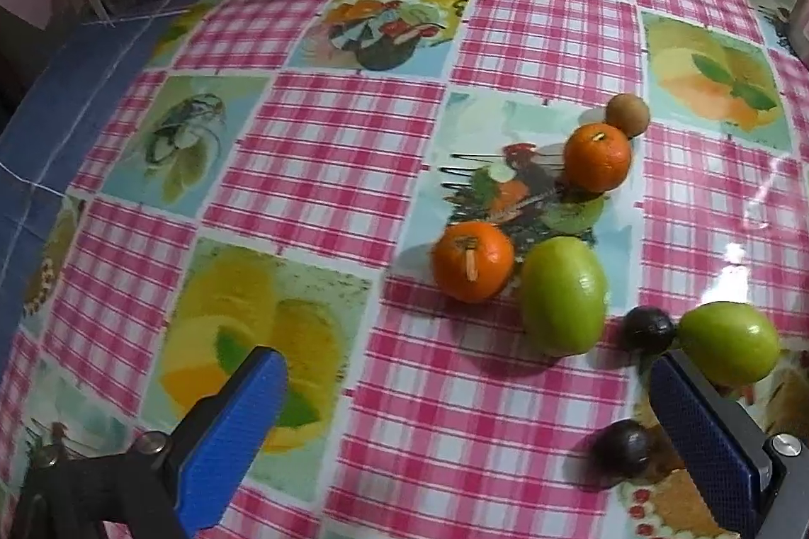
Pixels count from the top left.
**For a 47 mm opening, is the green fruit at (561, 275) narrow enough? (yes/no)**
yes

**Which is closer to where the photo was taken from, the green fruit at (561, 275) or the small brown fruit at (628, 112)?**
the green fruit

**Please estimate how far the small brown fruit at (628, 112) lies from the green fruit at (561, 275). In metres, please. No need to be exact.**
about 0.11 m

